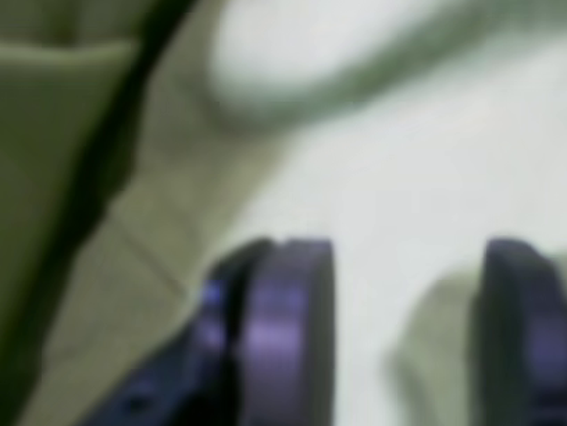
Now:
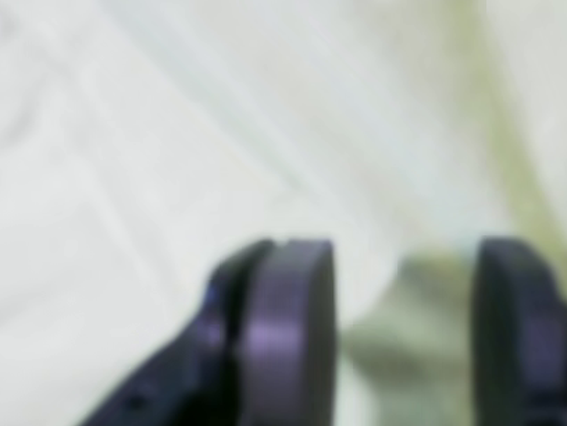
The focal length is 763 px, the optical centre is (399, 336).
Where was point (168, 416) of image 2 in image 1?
on the gripper
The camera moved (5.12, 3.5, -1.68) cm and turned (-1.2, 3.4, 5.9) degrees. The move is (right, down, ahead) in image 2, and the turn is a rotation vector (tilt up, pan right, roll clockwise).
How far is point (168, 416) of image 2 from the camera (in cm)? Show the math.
Match in image 1: it moves with the camera, so can't triangulate
Depth by eye ~ 8.0 cm
